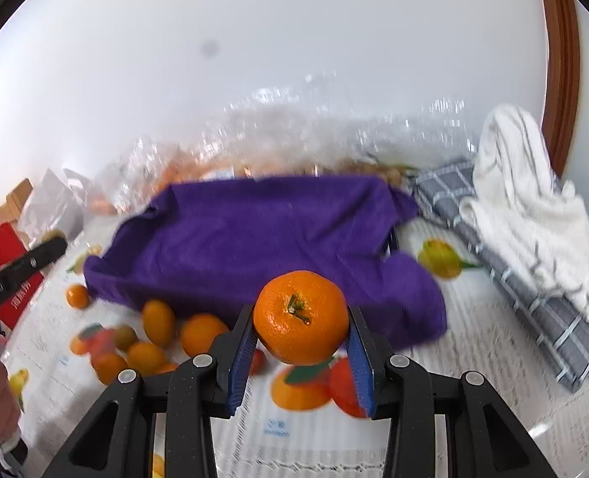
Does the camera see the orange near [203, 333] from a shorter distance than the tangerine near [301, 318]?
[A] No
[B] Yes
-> A
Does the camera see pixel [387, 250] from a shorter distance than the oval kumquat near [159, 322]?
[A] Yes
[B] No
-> B
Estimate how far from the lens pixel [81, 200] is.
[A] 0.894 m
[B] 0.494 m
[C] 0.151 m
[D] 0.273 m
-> B
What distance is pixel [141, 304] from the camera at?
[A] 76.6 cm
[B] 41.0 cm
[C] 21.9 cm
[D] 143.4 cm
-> C
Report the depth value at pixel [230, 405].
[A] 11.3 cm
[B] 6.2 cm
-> B
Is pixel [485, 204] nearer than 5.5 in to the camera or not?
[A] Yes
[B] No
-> B
